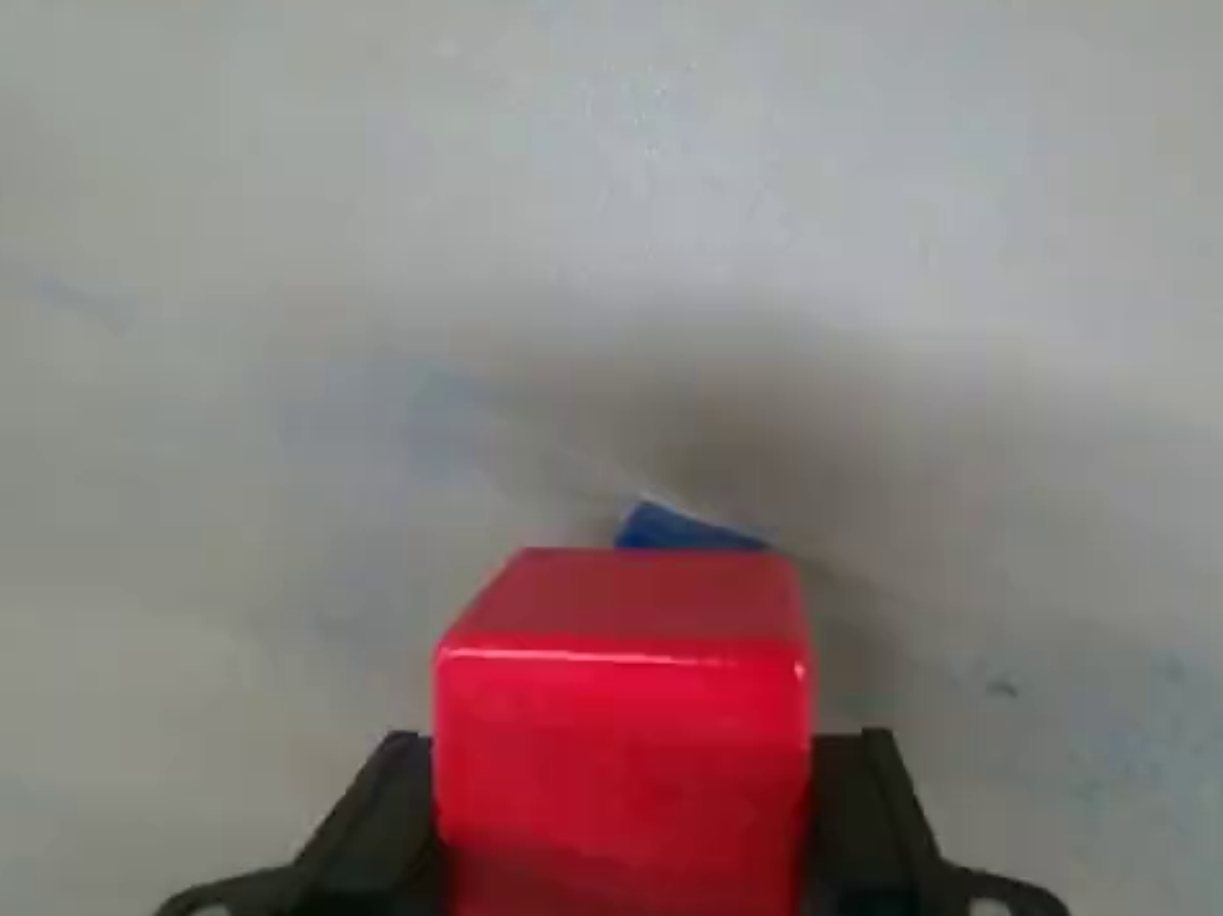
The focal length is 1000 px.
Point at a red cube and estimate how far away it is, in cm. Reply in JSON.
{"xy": [620, 770], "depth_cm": 11.6}
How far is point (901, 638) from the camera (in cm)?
23.1
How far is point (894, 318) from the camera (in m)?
0.220
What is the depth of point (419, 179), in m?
0.220
